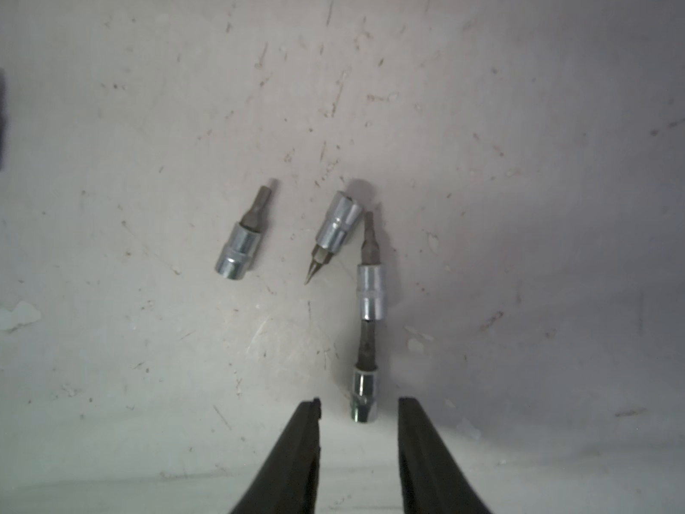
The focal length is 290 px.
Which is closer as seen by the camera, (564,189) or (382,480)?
(564,189)

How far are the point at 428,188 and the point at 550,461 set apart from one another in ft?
0.34

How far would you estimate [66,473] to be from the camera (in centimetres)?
14.9

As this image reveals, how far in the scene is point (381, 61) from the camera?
0.09 metres

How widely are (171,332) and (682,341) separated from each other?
18.7 cm

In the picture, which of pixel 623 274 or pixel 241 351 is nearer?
pixel 623 274

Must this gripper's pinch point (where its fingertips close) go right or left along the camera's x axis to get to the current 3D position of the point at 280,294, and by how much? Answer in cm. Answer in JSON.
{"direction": "left", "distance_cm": 2.9}

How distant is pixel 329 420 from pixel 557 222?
108mm

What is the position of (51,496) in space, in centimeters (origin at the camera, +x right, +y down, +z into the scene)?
(-14.5, 11.1, 15.3)

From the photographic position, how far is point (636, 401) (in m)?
0.10

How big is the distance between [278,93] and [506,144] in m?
0.08

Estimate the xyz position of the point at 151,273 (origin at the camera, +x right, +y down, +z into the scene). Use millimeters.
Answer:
(-79, 6, 123)

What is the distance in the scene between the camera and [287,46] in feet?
0.33

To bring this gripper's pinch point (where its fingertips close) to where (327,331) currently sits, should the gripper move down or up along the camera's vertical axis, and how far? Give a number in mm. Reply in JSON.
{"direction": "up", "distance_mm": 22}

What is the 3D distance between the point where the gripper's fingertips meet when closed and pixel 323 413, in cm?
2.7

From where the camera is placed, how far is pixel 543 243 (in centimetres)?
9.3

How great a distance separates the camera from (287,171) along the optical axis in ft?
0.35

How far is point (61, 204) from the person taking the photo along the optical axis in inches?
4.96

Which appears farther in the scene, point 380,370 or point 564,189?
point 380,370

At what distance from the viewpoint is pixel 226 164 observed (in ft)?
0.36

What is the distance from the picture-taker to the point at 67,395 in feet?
0.46

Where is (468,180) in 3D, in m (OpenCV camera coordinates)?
(0.043, -0.024, 0.095)

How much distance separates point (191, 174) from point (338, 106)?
0.06m

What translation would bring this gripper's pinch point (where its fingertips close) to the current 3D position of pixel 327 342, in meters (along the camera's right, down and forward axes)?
(-0.011, -0.018, 0.017)
